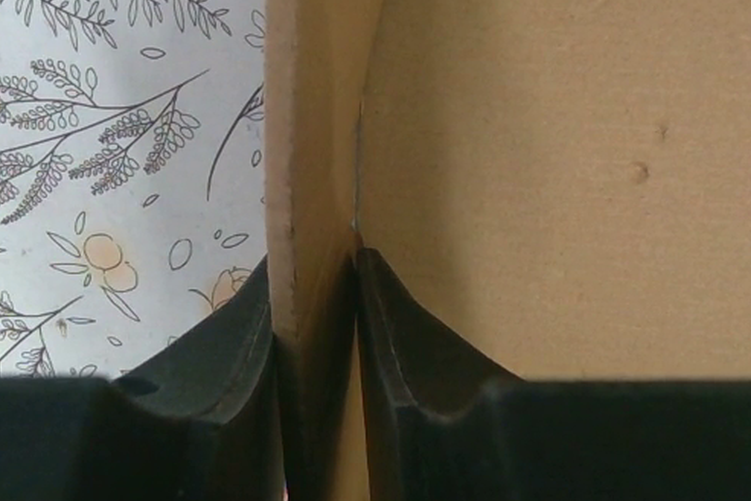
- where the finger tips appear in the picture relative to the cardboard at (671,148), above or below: below
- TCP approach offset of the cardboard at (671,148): 0.006 m
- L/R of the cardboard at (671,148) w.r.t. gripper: right
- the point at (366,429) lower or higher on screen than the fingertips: lower
